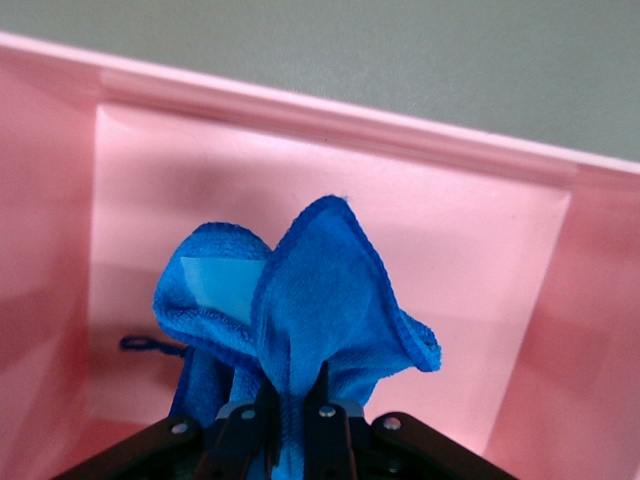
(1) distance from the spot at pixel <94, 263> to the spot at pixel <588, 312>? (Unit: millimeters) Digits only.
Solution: 302
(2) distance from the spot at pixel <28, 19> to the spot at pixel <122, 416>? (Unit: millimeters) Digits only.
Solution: 253
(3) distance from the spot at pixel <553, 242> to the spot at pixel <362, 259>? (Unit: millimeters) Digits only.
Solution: 174
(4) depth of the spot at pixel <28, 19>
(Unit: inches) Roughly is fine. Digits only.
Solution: 8
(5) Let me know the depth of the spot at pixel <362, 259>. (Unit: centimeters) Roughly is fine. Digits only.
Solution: 15
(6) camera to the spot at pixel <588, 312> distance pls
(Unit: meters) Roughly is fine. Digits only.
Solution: 0.22
